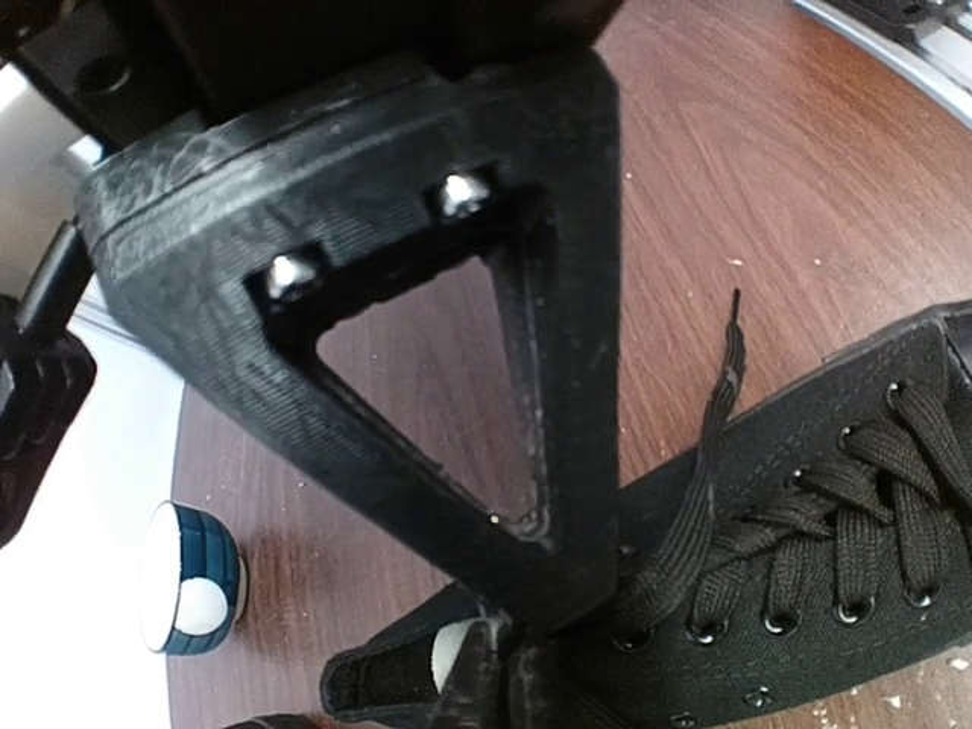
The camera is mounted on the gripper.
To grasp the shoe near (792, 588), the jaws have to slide right.
